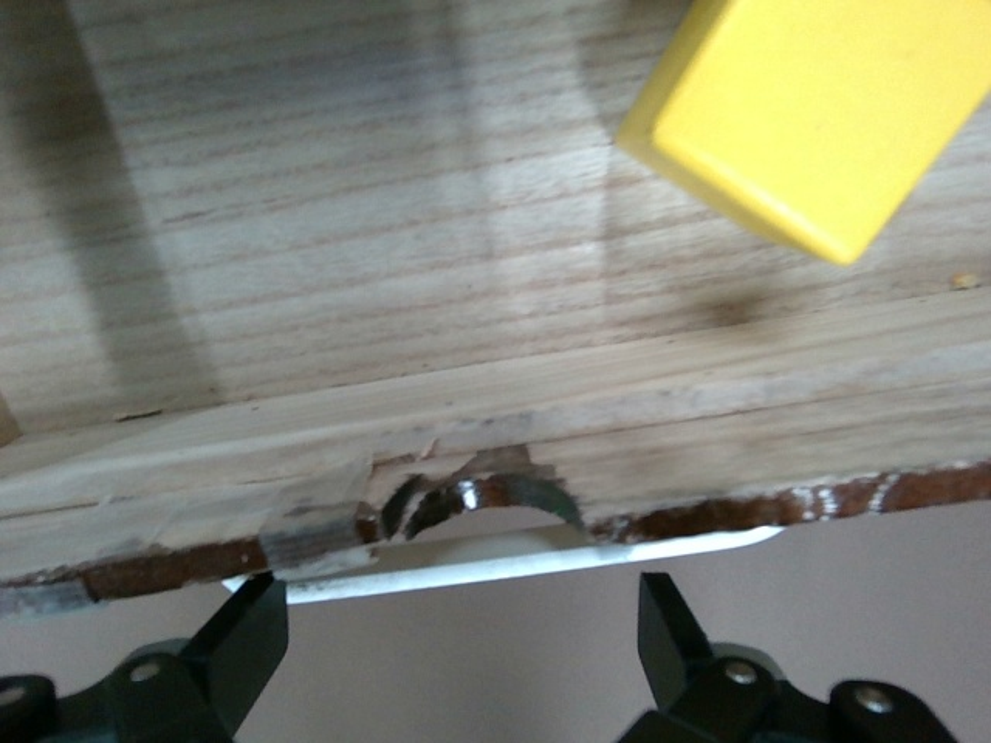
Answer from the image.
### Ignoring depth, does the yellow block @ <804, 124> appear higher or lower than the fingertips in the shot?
higher

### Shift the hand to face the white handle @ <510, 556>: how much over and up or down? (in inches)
0.5 inches right and 0.4 inches up

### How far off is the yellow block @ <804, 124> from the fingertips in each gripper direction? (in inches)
2.6 inches right, 4.5 inches up and 1.7 inches back

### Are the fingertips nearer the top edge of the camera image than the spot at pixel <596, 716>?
yes

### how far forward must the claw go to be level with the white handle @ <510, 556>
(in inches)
0.3 inches

